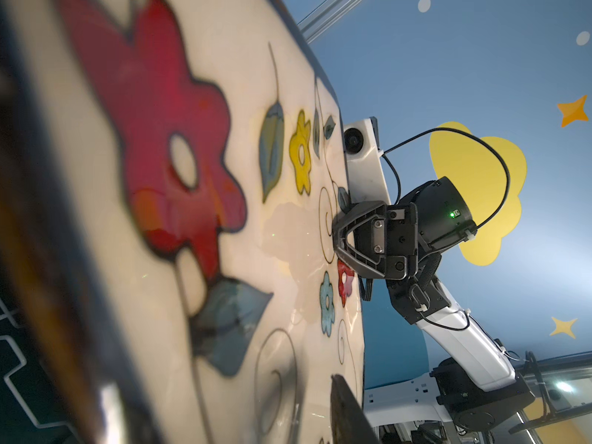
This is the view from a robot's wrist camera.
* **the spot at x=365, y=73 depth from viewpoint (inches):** 26.0
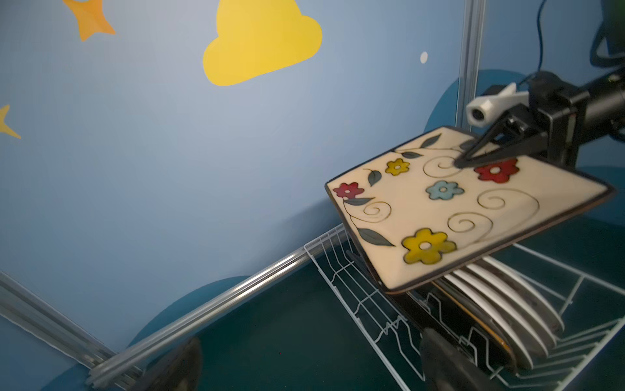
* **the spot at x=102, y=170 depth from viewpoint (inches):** 15.2
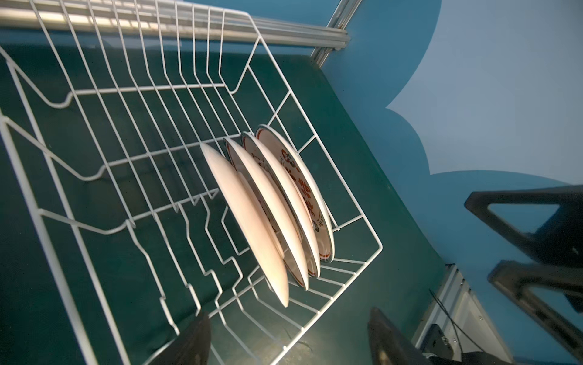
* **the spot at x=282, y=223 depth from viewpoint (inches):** 6.5
